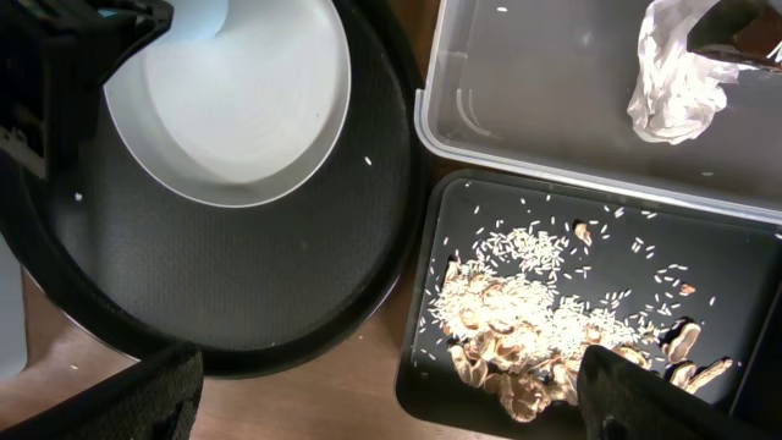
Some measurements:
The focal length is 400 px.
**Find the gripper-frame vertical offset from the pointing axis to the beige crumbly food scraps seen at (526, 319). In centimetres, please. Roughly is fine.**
13 down

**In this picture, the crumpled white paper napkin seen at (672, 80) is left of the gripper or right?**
right

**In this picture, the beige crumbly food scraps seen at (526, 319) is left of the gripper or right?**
right

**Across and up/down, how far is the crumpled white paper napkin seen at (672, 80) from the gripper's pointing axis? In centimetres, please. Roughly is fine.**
16 to the right; 5 up

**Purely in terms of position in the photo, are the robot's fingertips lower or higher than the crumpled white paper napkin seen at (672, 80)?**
Lower.

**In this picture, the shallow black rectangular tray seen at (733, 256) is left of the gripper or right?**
right

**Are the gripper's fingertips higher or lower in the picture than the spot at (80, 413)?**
Higher.

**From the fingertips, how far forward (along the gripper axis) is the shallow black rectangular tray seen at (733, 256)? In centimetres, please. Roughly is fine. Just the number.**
18

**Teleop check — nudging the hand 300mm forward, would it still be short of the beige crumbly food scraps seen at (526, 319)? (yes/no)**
No.

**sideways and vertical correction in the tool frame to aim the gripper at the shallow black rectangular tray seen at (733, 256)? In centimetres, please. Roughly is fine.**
25 to the right; 7 down

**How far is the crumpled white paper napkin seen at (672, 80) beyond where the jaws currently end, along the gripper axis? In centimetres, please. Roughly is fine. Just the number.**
17

